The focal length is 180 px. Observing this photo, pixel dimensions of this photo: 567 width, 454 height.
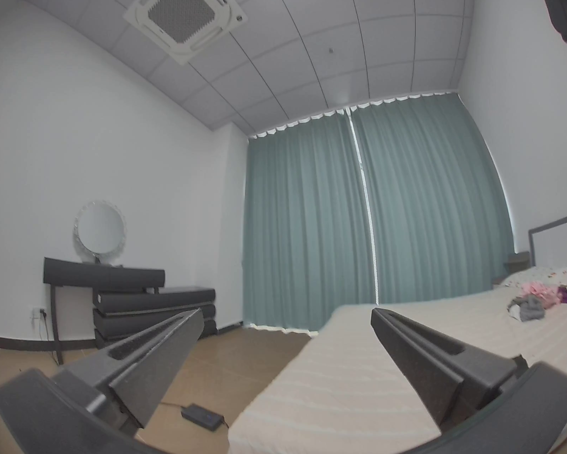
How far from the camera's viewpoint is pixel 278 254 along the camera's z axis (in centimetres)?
225.9

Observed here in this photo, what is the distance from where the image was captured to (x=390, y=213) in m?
1.764

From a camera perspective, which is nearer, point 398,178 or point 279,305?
point 398,178

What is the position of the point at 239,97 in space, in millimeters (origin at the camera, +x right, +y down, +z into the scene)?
(-593, -1697, 2076)

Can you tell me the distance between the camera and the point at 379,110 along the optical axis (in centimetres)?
203.5

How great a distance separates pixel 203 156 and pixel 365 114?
92.86 inches

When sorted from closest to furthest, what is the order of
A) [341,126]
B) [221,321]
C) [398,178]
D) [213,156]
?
1. [398,178]
2. [221,321]
3. [341,126]
4. [213,156]

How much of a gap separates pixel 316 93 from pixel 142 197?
241.6cm

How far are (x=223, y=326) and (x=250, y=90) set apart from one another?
114.44 inches

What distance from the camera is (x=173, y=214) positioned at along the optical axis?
1998 millimetres

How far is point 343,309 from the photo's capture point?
1.417m

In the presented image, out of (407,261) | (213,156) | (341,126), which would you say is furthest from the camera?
(213,156)

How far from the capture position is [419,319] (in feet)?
2.832

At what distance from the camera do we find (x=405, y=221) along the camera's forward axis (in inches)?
66.32

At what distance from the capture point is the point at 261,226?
2.446 metres

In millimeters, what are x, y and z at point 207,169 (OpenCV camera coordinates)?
(-1105, -828, 2479)

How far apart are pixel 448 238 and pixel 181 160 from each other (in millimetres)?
3228

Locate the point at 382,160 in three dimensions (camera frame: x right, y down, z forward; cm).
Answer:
(114.5, -77.1, 190.1)

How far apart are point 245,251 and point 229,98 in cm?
207.8

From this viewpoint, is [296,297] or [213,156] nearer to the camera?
[296,297]

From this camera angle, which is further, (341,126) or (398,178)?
(341,126)

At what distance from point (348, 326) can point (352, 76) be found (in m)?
2.556

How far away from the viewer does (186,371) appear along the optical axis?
1038 millimetres
